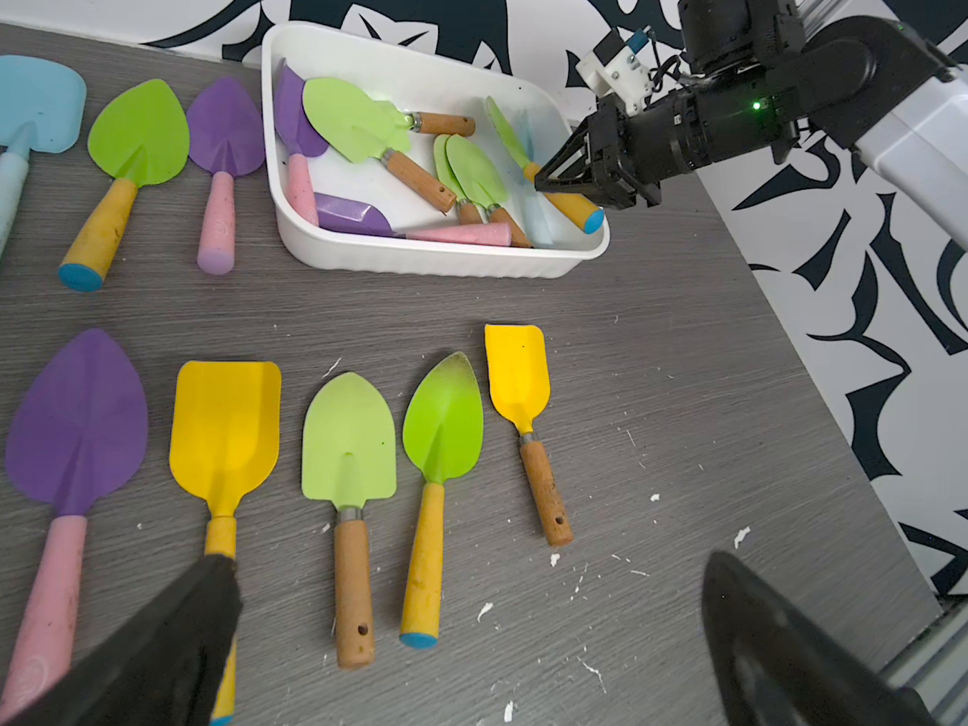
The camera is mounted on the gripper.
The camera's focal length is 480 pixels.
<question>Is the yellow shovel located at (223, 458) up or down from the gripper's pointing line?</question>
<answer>down</answer>
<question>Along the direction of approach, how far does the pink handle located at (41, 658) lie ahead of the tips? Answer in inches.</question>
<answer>3.1 in</answer>
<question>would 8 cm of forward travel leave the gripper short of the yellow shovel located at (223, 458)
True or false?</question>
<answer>true</answer>
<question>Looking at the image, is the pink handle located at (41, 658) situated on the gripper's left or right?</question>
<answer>left</answer>
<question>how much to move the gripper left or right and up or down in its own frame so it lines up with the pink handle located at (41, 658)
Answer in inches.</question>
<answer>8.2 in to the left; 6.5 in down</answer>
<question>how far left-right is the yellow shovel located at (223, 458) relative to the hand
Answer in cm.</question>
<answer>16.0 cm to the left</answer>
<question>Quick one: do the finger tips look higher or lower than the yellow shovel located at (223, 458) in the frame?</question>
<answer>lower</answer>
